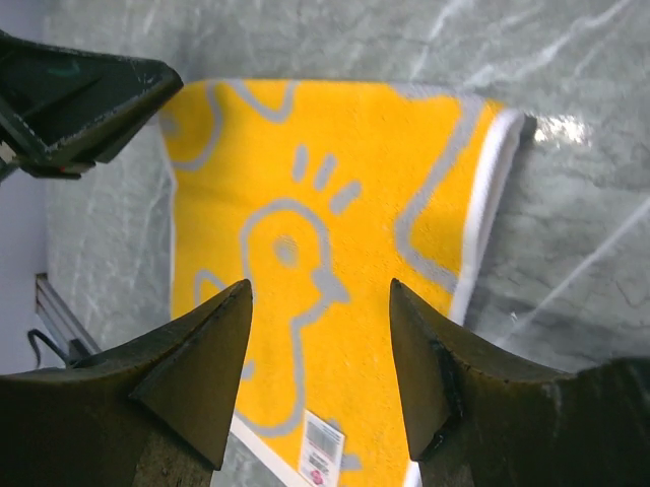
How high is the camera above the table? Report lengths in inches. about 6.6 inches
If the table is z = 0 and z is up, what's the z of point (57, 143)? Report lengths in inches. about 3.9 inches
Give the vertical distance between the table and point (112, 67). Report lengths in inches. about 2.9 inches
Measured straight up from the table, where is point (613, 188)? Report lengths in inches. about 0.0 inches
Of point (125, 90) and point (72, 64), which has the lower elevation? point (125, 90)
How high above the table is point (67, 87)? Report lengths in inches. about 3.6 inches
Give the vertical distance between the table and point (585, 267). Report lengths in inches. about 0.0 inches
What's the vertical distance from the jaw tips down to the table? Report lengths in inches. about 2.4 inches
